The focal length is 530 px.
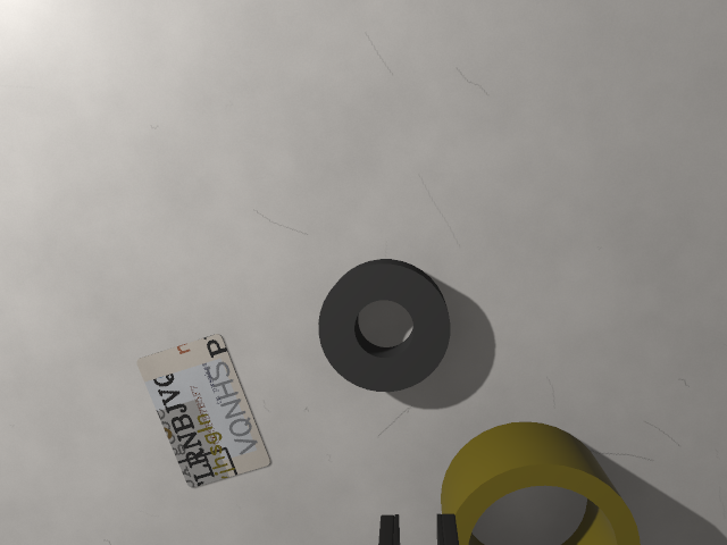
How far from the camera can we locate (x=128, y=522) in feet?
1.112

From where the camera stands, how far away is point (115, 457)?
1.091 ft

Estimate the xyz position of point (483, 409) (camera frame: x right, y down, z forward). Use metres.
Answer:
(0.070, 0.080, 0.305)

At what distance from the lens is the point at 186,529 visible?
1.102ft

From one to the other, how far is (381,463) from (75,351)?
192 mm

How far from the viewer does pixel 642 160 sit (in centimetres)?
27.4

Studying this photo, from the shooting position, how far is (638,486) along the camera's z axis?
0.304 metres

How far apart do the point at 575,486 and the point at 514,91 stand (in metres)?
0.205

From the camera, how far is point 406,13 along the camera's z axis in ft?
0.901

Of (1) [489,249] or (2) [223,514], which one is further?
(2) [223,514]

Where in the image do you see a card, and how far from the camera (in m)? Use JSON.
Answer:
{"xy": [203, 410], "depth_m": 0.321}

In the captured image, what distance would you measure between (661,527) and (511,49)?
29.1 centimetres

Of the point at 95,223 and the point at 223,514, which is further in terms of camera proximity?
the point at 223,514

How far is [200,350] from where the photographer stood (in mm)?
315

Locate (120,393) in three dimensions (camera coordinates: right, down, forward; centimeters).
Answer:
(-14.4, 7.2, 32.5)

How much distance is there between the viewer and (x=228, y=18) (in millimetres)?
284

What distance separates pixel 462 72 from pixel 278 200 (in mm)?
121

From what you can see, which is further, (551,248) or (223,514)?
(223,514)
